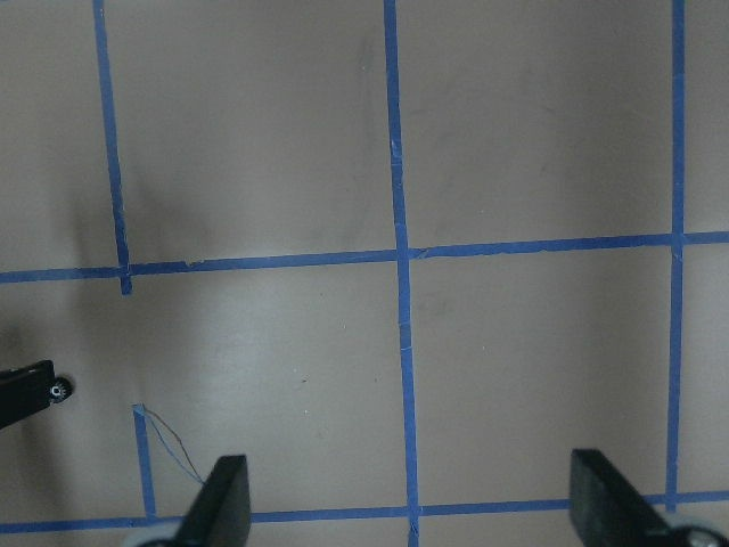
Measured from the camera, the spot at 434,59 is four hundred forty-three millimetres away.
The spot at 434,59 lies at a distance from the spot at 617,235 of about two hundred eighteen millimetres.
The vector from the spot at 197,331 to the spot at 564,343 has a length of three hundred twenty-eight millimetres.
